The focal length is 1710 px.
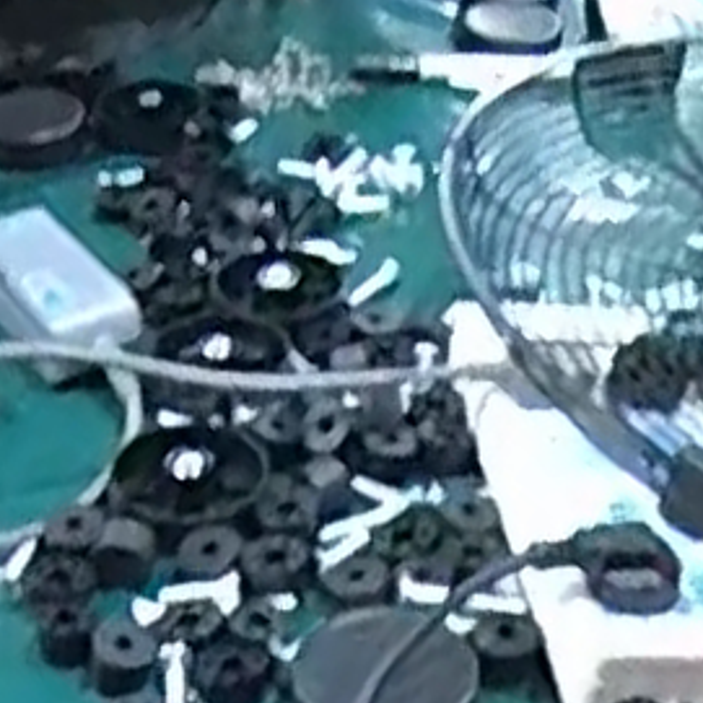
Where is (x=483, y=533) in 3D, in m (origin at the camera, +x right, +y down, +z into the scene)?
(0.052, 0.072, 0.702)

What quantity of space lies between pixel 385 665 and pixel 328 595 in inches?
2.71

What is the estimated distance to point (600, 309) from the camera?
868 mm

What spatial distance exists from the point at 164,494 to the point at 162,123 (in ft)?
1.087

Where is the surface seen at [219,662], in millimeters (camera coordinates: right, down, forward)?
(-50, 114, 647)

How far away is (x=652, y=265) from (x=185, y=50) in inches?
13.30

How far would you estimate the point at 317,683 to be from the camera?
0.633 m

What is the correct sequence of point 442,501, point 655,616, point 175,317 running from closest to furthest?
point 655,616 → point 442,501 → point 175,317

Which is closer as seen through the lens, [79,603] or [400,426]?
[79,603]

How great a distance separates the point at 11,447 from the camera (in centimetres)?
77.8

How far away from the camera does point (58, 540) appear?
69.4 cm

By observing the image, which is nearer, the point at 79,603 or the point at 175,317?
the point at 79,603

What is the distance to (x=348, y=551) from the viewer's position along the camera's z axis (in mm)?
703

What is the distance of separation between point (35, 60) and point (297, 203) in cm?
19.3

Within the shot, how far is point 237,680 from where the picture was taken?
2.108 feet

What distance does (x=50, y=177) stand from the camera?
3.126 ft

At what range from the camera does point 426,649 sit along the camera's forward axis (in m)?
0.622

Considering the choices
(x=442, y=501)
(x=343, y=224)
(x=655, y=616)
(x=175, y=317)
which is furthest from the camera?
(x=343, y=224)

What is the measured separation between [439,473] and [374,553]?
0.064 metres

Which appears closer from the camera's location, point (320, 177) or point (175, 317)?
point (175, 317)

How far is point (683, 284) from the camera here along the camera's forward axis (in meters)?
0.909

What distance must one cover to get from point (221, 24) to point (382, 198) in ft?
0.933

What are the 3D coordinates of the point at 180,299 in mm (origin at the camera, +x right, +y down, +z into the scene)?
(-84, -25, 837)
